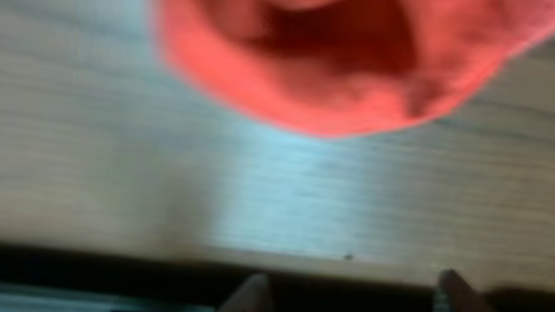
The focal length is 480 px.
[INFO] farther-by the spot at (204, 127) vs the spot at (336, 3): 0.055 m.
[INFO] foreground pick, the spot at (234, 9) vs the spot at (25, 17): The spot at (234, 9).
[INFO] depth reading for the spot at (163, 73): 0.153 m.
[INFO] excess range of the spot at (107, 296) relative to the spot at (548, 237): 0.047 m.
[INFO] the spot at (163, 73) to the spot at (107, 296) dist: 0.131 m.
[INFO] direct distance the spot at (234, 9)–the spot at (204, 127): 0.066 m.
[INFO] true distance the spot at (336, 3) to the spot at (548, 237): 0.147 m.
